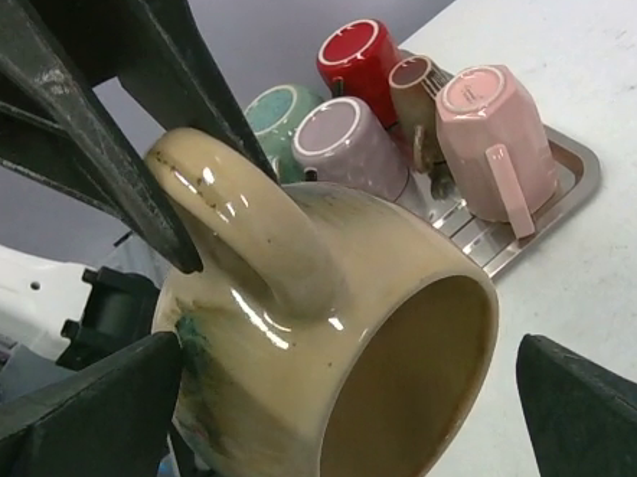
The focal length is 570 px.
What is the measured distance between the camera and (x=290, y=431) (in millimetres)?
132

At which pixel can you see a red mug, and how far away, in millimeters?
(356,61), 574 millimeters

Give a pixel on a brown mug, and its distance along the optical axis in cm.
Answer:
[414, 92], 50.3 cm

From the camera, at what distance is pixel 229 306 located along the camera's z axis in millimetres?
139

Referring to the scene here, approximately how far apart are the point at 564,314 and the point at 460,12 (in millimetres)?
429

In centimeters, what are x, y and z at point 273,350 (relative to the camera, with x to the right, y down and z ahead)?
(-1.1, 2.7, 13.4)

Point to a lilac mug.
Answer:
[350, 147]

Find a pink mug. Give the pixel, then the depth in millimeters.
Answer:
(492, 134), 407 millimeters

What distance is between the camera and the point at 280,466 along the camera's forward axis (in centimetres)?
13.8

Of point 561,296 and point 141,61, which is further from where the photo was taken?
point 561,296

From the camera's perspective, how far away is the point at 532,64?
56.5cm

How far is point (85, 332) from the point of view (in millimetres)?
425

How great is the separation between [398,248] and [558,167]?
15.07 inches

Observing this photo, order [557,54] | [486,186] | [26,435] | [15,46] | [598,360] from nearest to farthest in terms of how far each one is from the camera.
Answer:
1. [26,435]
2. [15,46]
3. [598,360]
4. [486,186]
5. [557,54]

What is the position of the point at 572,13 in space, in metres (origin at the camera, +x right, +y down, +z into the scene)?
(0.262, -0.231, 0.577)

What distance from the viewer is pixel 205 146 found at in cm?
12.2

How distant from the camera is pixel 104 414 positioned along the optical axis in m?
0.106

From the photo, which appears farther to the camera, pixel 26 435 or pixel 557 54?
pixel 557 54

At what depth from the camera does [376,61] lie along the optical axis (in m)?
0.577

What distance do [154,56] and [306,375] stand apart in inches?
3.05

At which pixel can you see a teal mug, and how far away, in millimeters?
(280, 118), 579 millimeters

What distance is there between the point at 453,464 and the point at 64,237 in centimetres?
57.8
